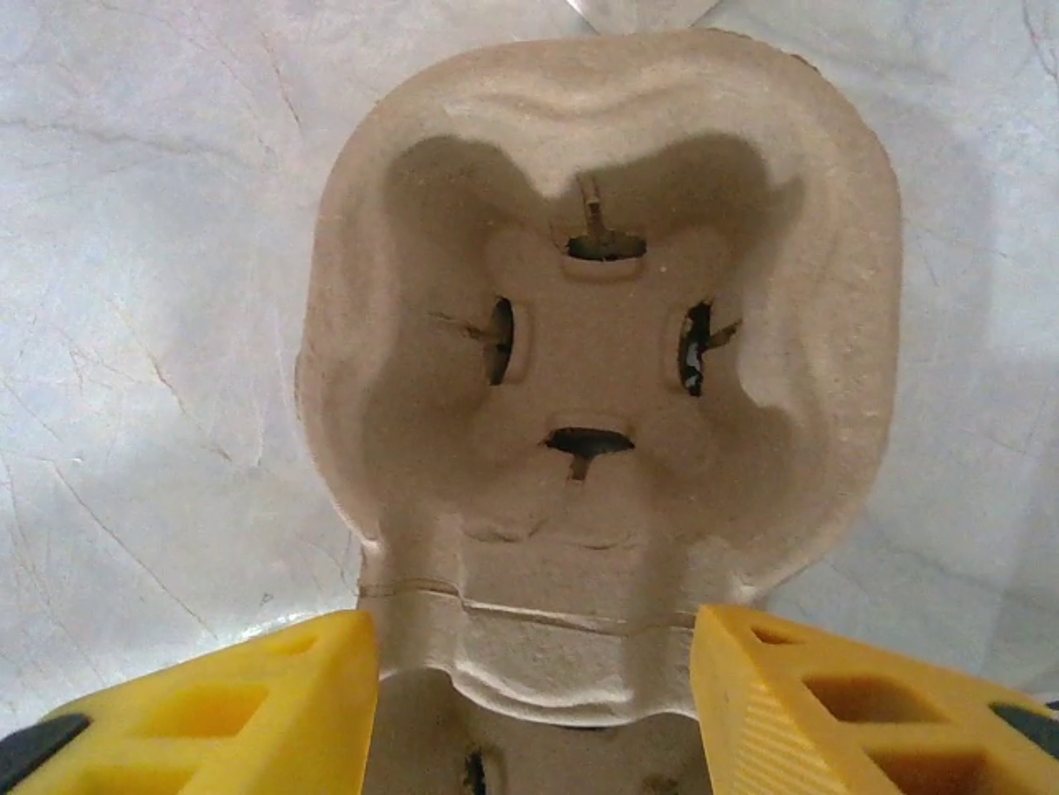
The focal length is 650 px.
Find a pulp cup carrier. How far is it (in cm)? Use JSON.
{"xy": [596, 365], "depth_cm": 16.0}
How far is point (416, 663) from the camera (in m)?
0.128
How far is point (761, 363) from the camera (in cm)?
11.8
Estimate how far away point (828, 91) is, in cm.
11.3
